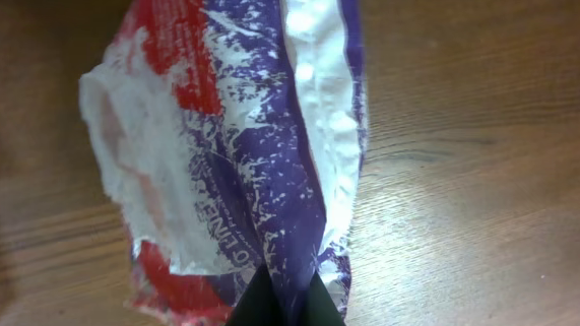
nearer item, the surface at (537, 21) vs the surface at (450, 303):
the surface at (537, 21)
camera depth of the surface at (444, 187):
26.1 cm
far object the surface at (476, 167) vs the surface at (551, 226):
the surface at (551, 226)
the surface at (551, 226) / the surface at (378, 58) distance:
23.8 cm
